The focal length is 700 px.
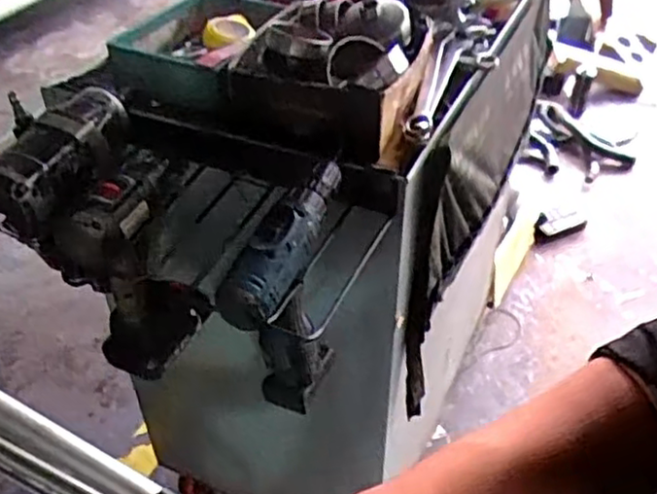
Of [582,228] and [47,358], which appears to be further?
[582,228]

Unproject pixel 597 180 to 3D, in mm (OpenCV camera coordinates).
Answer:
(916, -227, 2394)

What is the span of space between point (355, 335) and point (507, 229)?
113.4cm

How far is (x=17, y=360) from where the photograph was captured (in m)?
1.861

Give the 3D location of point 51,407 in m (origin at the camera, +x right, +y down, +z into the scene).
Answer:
(-0.664, 0.386, 1.684)

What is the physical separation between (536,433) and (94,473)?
29.5 centimetres

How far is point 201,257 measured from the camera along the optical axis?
69.1 cm

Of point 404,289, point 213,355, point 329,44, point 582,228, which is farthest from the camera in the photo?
point 582,228

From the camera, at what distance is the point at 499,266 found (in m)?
1.847

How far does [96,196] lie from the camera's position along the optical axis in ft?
2.217

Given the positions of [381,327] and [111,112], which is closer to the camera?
[111,112]

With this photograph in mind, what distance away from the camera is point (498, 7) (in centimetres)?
99.7

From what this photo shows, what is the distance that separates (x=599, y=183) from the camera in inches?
94.18

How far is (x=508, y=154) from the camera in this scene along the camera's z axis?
39.75 inches

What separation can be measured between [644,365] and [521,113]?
27.79 inches

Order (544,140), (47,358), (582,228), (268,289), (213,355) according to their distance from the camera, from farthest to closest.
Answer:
1. (544,140)
2. (582,228)
3. (47,358)
4. (213,355)
5. (268,289)

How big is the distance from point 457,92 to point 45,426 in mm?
552

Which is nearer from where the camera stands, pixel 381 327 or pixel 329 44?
pixel 329 44

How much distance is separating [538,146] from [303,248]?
6.638ft

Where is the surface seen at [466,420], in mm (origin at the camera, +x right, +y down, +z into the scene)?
(333, 420, 1701)

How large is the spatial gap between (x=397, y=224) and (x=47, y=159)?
0.353 m

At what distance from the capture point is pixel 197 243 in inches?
27.65

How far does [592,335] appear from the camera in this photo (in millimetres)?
1853
